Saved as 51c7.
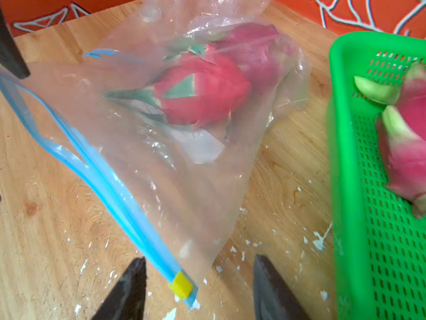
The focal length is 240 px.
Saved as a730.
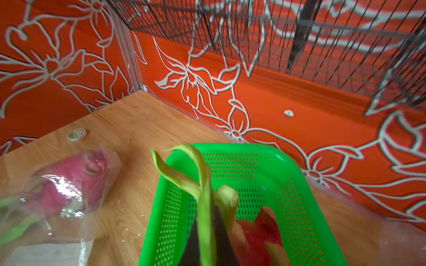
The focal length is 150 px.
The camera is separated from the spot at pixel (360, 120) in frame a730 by 0.29 metres.
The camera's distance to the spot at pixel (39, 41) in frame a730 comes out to 0.42 metres.
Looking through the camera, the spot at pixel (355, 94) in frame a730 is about 0.28 metres away.
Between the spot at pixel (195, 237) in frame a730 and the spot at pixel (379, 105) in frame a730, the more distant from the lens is the spot at pixel (379, 105) in frame a730.
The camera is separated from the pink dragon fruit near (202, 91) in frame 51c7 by 0.27 metres.
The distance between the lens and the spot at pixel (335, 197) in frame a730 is 0.36 metres.
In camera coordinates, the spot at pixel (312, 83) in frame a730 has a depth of 0.31 metres.
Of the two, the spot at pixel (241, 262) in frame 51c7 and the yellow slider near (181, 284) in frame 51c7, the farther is the spot at pixel (241, 262) in frame 51c7.
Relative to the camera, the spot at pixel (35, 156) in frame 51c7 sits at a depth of 0.29 metres.
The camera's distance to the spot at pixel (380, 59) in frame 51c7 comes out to 0.33 metres.
